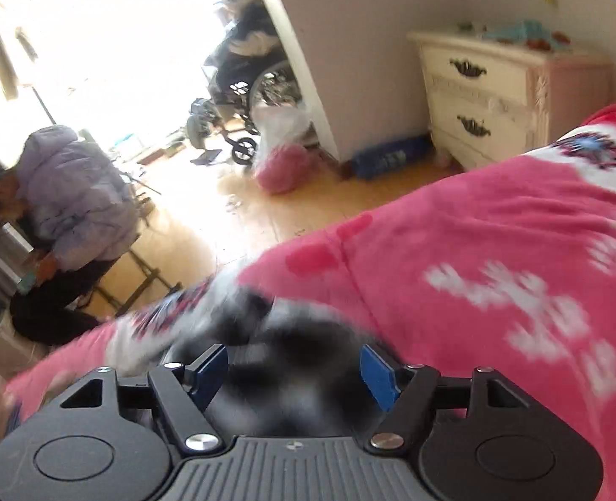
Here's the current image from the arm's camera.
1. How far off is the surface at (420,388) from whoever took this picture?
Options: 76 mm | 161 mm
76 mm
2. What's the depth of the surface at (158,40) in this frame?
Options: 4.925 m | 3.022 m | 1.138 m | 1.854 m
1.854 m
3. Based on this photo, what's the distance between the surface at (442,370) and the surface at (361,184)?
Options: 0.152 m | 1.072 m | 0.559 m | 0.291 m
1.072 m
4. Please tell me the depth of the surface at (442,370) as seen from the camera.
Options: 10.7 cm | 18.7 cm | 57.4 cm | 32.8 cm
18.7 cm
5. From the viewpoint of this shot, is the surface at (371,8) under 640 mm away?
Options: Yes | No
No
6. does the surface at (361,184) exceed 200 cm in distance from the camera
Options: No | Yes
No
